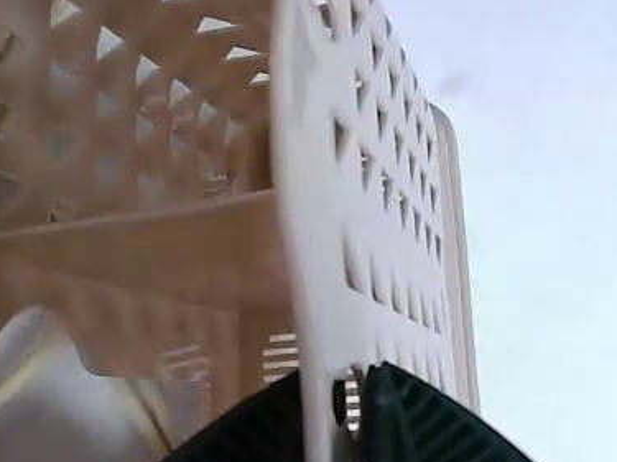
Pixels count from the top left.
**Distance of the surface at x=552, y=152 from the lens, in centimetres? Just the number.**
34.7

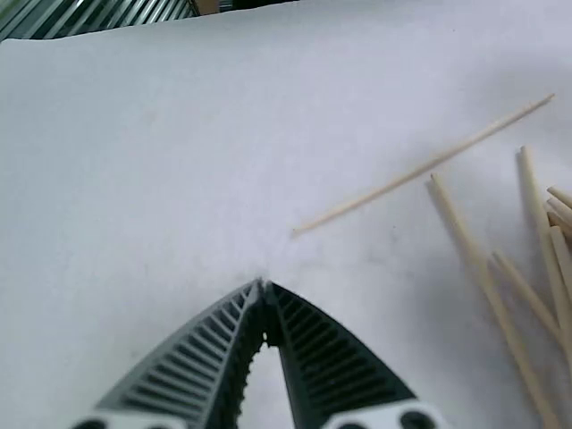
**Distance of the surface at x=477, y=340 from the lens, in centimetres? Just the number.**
18.2

